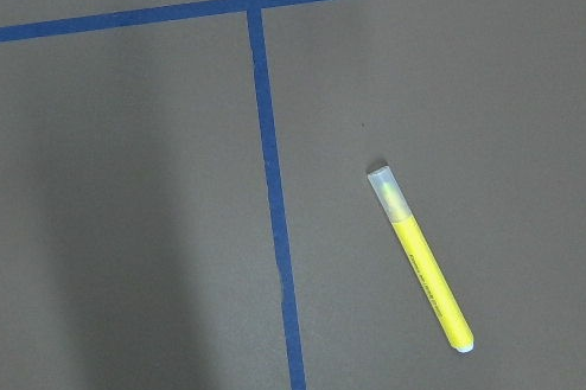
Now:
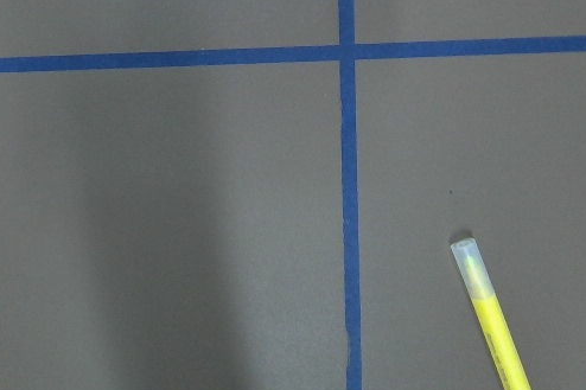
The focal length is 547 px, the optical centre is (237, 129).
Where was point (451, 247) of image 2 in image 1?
[368, 176]
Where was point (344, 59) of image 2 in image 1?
[250, 9]
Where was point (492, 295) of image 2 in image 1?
[410, 217]
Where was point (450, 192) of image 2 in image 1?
[362, 125]
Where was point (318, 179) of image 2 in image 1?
[237, 125]
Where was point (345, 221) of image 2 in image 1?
[267, 162]
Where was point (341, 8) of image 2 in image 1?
out of view
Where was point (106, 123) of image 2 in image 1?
[30, 91]
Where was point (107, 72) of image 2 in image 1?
[26, 42]
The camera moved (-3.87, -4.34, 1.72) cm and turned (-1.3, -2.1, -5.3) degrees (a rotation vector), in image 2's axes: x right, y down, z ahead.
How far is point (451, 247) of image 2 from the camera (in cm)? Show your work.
Same point in image 1: (368, 176)
Lens distortion: small
With the camera's turn undone = (368, 176) rotated by (1.3, 2.1, 5.3) degrees = (385, 177)
Disparity in y = 177 − 247 = -70 px
Pixels from centre = 177 − 129 = 48 px
Depth = (focal length × move down − pixels from centre × move ahead) ÷ disparity = (547 × (-4.34) − 48 × 1.72) ÷ (-70) = (-2373.98 − 82.56) ÷ (-70) = -2456.54 ÷ (-70) = 35.1 cm
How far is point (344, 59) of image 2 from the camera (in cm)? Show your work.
Same point in image 1: (250, 9)
Lens distortion: small
With the camera's turn undone = (250, 9) rotated by (1.3, 2.1, 5.3) degrees = (282, -2)
Disparity in x = 282 − 344 = -62 px
Pixels from centre = 282 − 237 = 45 px
Depth = (focal length × move right − pixels from centre × move ahead) ÷ disparity = (547 × (-3.87) − 45 × 1.72) ÷ (-62) = (-2116.89 − 77.4) ÷ (-62) = -2194.29 ÷ (-62) = 35.4 cm
